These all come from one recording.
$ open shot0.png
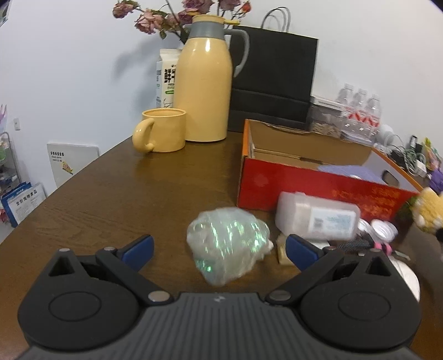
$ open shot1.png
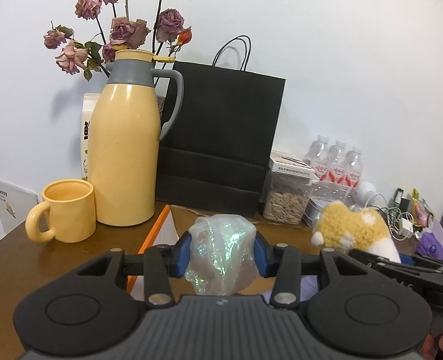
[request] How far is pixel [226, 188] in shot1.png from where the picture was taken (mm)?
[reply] 485 millimeters, roughly.
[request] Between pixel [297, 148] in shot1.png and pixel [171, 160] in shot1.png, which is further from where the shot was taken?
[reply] Looks like pixel [297, 148] in shot1.png.
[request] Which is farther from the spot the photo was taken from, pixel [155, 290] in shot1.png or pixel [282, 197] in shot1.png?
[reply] The more distant is pixel [282, 197] in shot1.png.
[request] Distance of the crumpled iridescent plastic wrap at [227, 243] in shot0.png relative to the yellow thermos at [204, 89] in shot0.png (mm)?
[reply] About 374 millimeters, straight-line.
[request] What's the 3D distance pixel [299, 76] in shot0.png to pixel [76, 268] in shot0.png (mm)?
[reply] 617 millimeters or so.
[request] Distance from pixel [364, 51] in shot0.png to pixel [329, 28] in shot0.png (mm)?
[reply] About 155 millimeters apart.
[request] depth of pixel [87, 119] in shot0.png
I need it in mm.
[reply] The camera is 761 millimeters from pixel [87, 119] in shot0.png.
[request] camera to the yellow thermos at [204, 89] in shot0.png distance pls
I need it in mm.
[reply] It's 417 millimeters away.
